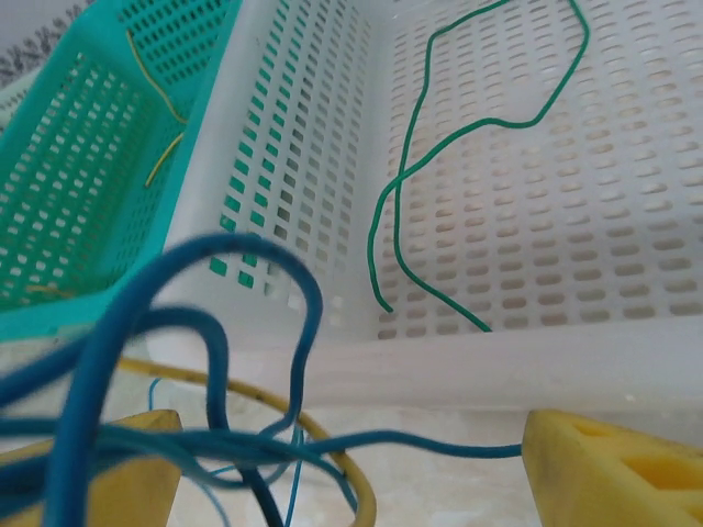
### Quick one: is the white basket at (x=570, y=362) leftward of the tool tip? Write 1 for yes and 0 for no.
0

